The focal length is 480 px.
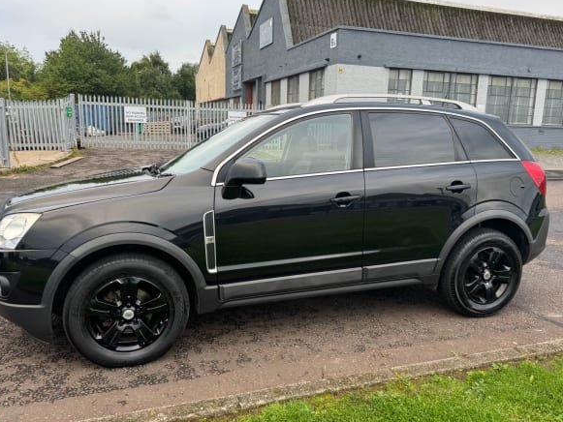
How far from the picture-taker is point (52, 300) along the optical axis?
9.86ft

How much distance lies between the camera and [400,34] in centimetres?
2012

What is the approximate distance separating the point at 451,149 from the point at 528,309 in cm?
165

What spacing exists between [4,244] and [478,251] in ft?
11.4

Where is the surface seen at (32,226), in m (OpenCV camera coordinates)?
(-1.53, 0.10, 3.00)

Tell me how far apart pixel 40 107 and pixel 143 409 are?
1717 cm

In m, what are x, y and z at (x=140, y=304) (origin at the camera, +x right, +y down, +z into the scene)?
(-0.91, 0.61, 3.16)

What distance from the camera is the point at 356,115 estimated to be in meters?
3.74

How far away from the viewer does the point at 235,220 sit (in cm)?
325

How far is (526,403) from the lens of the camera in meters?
2.65

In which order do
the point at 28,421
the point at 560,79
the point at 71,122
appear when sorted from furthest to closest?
the point at 560,79 > the point at 71,122 > the point at 28,421

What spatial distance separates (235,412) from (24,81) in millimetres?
64408

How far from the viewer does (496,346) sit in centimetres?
354

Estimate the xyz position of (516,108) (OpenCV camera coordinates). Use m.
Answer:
(11.29, -4.90, 23.07)

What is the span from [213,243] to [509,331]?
2456mm

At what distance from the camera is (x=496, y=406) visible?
2610 mm

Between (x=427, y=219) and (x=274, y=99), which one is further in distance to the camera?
(x=274, y=99)

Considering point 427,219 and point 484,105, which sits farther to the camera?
point 484,105

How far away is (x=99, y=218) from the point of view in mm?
3037

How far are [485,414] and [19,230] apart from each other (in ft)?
9.52

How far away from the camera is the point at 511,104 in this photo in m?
22.9

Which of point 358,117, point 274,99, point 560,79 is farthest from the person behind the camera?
point 274,99

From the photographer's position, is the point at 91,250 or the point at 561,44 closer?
the point at 91,250
